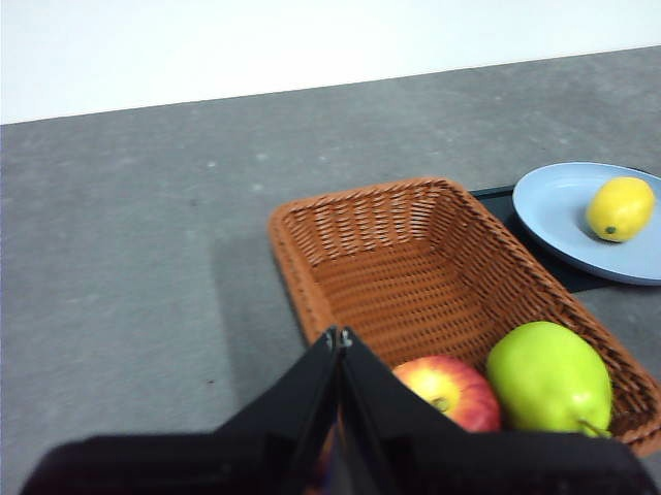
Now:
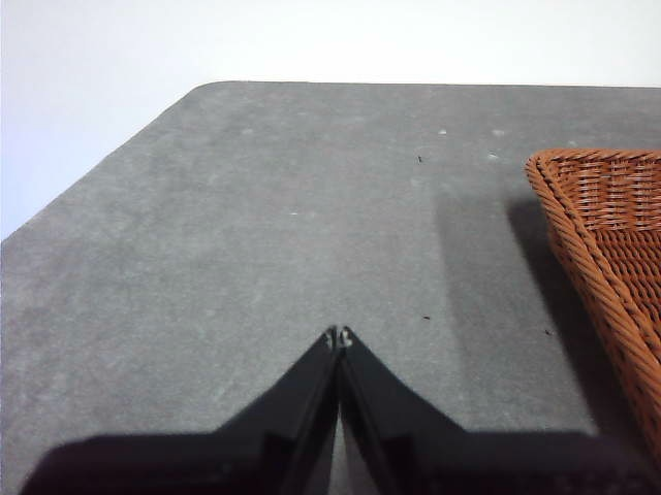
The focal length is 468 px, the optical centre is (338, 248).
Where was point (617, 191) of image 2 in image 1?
[344, 224]
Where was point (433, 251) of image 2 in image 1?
[212, 309]
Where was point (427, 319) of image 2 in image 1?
[211, 383]
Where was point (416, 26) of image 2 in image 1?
[165, 49]
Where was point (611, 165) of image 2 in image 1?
[335, 206]
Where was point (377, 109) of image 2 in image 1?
[145, 144]
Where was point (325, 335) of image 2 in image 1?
on the gripper
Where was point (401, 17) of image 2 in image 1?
[146, 42]
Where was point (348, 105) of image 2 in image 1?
[113, 143]
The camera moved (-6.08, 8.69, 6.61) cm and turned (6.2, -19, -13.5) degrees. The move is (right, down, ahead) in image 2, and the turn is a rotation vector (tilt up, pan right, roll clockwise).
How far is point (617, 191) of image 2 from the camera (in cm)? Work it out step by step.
Same point in image 1: (344, 224)
Lens distortion: small
With the camera's turn undone = (344, 224) rotated by (-6.2, 19, 13.5) degrees = (504, 296)
Parallax in x = 504 - 617 = -113 px
Pixels from centre = 504 - 338 = 166 px
Depth = (focal length * move right - pixels from centre * move ahead) / parallax = (468 * (-6.08) - 166 * 6.61) / (-113) = (-2845.44 - 1097.26) / (-113) = -3942.7 / (-113) = 34.9 cm
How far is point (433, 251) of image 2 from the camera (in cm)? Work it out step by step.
Same point in image 1: (212, 309)
Lens distortion: small
With the camera's turn undone = (212, 309) rotated by (-6.2, 19, 13.5) degrees = (352, 345)
Parallax in y = 345 - 251 = 94 px
Pixels from centre = 345 - 248 = 97 px
Depth = (focal length * move down - pixels from centre * move ahead) / parallax = (468 * 8.69 - 97 * 6.61) / 94 = (4066.92 - 641.17) / 94 = 3425.75 / 94 = 36.4 cm
